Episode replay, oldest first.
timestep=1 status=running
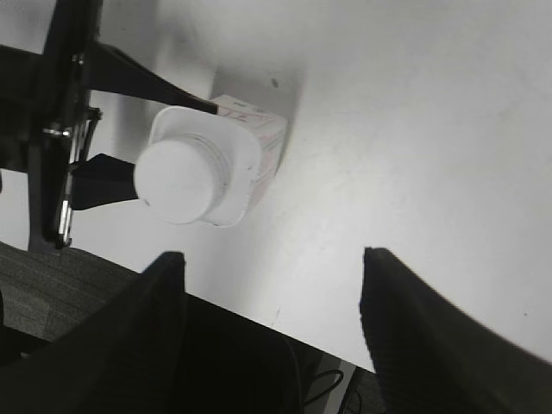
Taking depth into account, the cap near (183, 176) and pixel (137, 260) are 20.0 cm apart.
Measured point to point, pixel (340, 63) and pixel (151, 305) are 22.8 cm apart.
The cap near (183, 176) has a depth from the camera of 18.6 cm.
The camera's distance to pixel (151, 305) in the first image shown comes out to 9.1 cm.
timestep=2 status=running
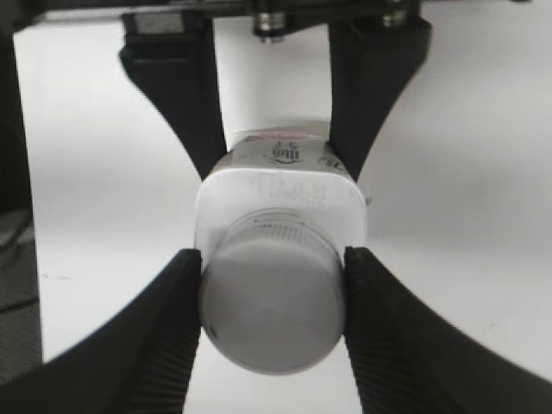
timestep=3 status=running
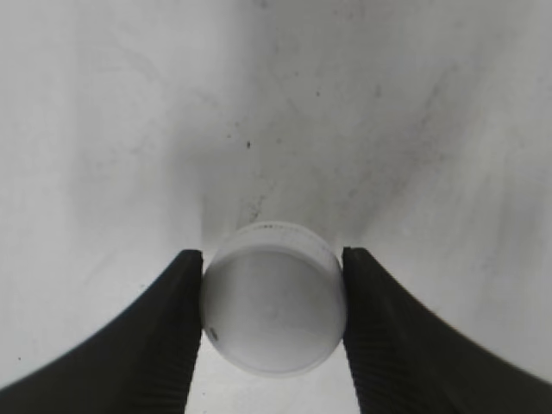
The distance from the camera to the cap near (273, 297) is 10.7 cm.
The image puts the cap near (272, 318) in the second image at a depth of 10.9 cm.
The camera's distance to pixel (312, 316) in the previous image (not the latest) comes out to 10.8 cm.
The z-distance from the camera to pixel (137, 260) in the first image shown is 35.9 cm.
